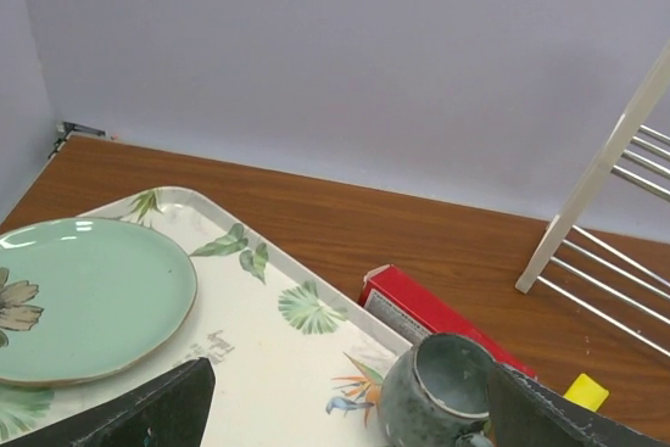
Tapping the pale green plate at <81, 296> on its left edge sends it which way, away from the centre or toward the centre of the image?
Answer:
toward the centre
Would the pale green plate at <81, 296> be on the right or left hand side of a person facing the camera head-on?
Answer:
right
